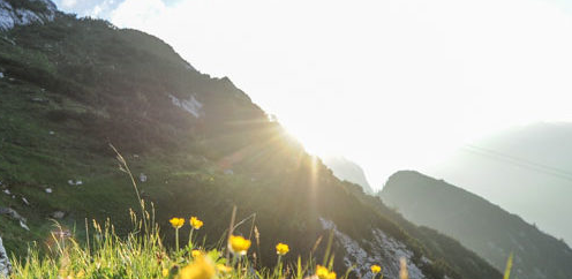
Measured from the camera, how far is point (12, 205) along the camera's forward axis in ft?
49.6

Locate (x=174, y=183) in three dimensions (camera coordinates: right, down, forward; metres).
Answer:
(-5.69, 2.24, 22.12)

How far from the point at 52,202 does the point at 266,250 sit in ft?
30.1

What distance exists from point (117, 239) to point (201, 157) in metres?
26.3

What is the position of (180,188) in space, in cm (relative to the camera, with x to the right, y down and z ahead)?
(-531, 243, 2177)

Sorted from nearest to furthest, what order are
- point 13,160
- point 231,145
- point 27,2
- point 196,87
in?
1. point 13,160
2. point 231,145
3. point 196,87
4. point 27,2

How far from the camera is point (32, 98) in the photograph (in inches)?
1138

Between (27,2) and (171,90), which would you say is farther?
(27,2)

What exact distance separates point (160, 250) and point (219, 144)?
107ft

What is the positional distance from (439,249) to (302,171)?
1550 cm

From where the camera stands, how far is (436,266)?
81.3ft

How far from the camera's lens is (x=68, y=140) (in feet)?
79.9

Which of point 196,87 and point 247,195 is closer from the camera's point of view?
point 247,195

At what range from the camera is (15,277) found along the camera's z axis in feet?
10.2

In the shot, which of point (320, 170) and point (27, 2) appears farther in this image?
point (27, 2)

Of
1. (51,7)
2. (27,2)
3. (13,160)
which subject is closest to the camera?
(13,160)

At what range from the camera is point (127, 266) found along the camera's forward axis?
3.30 m

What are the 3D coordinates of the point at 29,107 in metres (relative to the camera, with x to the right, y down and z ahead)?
(-16.73, -2.18, 27.05)

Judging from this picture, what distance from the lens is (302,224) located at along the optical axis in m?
21.1

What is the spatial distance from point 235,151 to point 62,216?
19869mm

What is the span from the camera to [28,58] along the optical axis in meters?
36.9

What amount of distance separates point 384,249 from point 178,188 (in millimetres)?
10304

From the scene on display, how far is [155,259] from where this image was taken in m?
3.35
